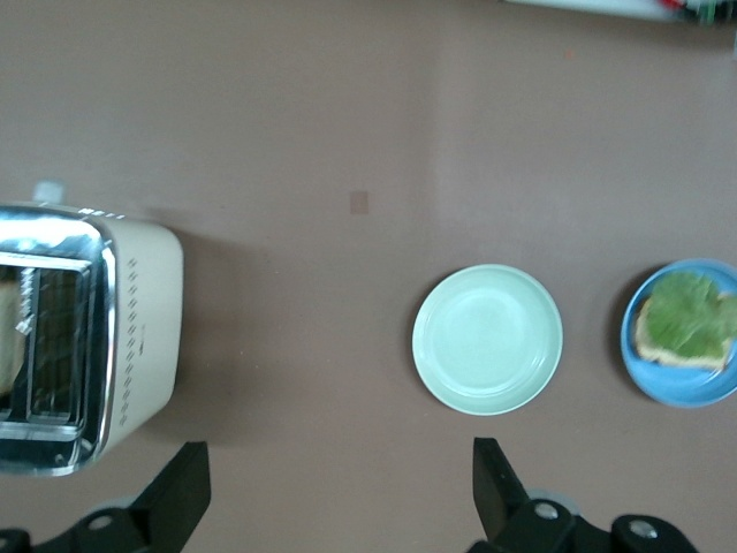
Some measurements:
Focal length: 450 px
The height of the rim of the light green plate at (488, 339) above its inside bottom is 13 millimetres.
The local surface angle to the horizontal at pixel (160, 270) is 89°.
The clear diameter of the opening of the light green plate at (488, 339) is 184 millimetres.
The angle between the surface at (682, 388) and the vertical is 73°.
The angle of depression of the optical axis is 87°.
